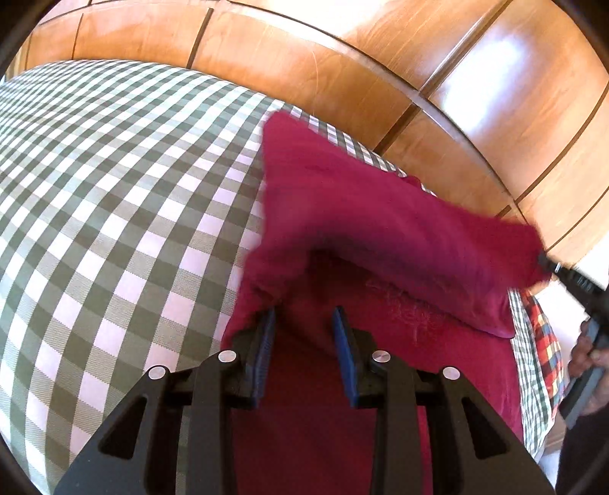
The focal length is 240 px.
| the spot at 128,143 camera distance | 16 cm |
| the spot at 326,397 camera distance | 11 cm |
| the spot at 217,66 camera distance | 30 cm |
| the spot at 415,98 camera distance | 32 cm |
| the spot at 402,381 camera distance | 6 cm |
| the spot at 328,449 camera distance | 9 cm |
